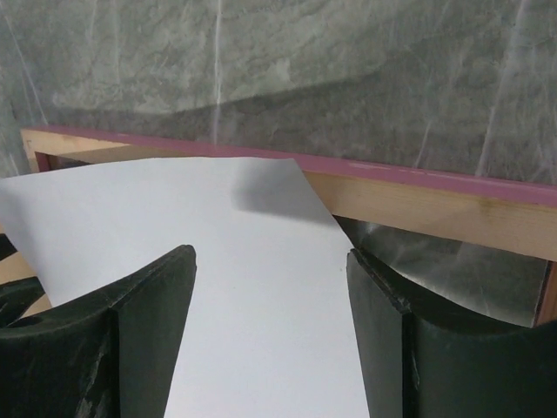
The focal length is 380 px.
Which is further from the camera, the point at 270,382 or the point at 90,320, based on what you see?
the point at 270,382

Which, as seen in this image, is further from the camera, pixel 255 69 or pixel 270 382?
pixel 270 382

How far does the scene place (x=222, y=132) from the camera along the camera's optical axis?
18.1cm

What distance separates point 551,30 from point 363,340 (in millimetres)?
102

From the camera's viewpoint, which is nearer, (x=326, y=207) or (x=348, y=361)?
(x=326, y=207)

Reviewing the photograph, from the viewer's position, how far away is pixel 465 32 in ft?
0.359

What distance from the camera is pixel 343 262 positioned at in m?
0.161

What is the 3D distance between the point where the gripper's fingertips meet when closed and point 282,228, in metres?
0.022

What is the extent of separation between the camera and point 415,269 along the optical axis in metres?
0.143

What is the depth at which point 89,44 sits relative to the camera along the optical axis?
222 millimetres

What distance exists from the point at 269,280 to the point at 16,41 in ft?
0.845

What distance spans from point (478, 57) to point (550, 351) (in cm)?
9.7

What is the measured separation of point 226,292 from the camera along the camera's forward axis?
0.209m

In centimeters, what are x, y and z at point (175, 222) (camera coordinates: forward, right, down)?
(20.5, -5.6, 0.7)

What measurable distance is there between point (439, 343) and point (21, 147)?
1.226 feet

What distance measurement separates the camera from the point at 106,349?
0.254ft

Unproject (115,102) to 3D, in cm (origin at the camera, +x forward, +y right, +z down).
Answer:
(22.5, -9.7, -6.3)

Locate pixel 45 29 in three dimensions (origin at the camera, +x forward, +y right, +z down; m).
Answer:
(0.245, -0.151, -0.117)

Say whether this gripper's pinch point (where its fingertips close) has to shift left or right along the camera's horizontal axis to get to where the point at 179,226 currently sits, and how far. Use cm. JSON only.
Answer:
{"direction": "left", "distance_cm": 5.1}

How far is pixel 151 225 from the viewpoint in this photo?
216 millimetres

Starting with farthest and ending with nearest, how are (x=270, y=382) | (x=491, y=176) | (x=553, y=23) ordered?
(x=270, y=382) > (x=491, y=176) > (x=553, y=23)

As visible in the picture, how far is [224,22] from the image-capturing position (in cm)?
16.0

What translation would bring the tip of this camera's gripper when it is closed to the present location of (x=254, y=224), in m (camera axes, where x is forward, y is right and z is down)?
(0.028, -0.008, -0.011)

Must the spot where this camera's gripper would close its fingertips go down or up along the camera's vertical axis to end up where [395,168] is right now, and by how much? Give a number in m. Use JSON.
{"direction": "up", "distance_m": 0.032}

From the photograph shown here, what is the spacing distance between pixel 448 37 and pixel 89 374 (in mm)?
127

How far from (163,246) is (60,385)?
0.161 meters

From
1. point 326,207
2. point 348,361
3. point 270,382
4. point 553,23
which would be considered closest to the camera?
point 553,23
